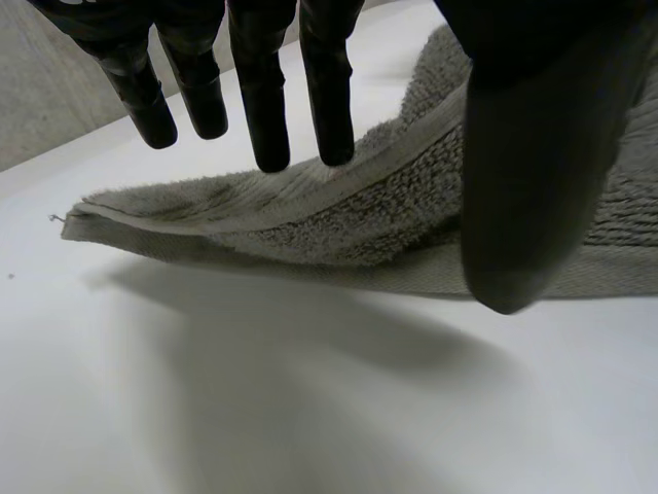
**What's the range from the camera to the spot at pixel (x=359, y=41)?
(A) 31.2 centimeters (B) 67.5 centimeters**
(B) 67.5 centimeters

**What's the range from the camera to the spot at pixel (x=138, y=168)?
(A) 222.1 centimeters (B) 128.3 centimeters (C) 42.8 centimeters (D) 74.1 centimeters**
(C) 42.8 centimeters

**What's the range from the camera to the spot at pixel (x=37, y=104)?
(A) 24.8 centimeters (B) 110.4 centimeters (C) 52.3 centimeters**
(C) 52.3 centimeters

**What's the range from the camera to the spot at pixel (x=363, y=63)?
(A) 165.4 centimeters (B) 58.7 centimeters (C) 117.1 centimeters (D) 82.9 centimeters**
(B) 58.7 centimeters

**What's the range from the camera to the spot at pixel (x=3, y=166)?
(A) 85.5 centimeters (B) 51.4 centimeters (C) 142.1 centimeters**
(B) 51.4 centimeters

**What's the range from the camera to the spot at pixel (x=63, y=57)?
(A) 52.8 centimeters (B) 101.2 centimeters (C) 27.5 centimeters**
(A) 52.8 centimeters

